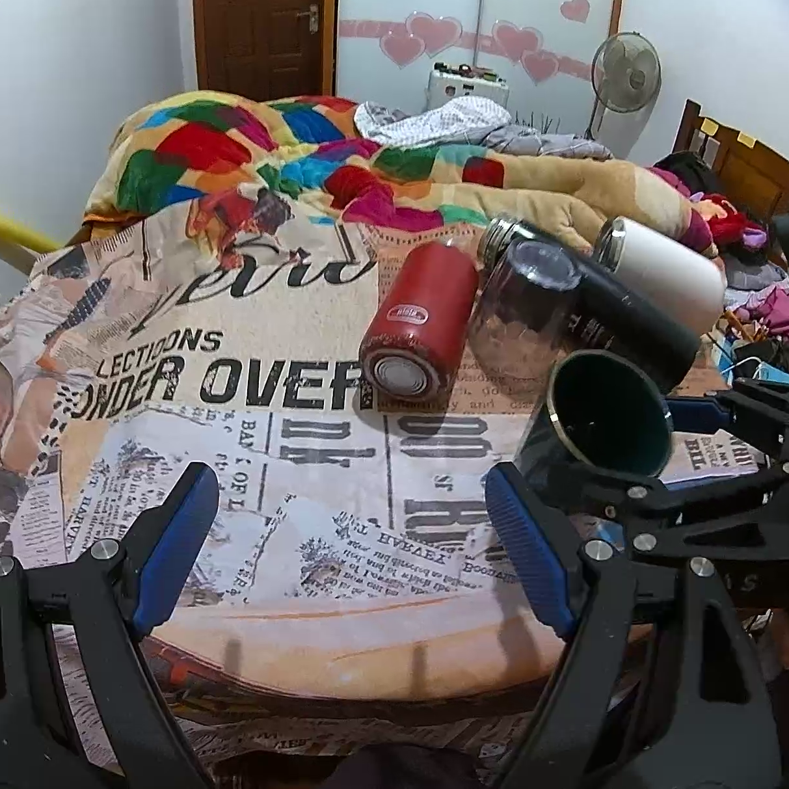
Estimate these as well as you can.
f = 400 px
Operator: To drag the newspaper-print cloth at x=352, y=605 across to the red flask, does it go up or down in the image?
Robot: Up.
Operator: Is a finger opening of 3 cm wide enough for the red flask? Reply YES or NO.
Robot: NO.
